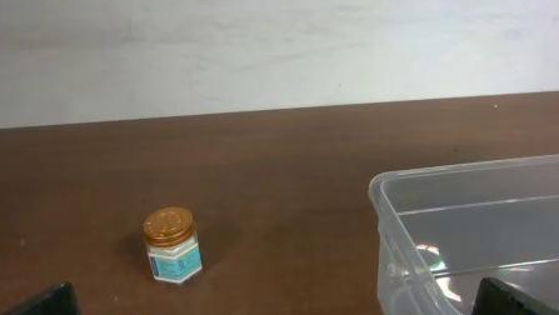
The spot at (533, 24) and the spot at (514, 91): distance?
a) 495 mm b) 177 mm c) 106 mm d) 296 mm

c) 106 mm

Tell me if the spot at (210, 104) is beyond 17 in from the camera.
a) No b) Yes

b) Yes

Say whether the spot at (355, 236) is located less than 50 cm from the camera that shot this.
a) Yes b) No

a) Yes

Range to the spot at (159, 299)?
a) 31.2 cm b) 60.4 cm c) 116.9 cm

a) 31.2 cm

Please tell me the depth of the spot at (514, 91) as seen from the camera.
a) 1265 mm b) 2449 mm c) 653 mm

c) 653 mm

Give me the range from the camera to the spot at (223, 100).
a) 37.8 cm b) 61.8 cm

b) 61.8 cm

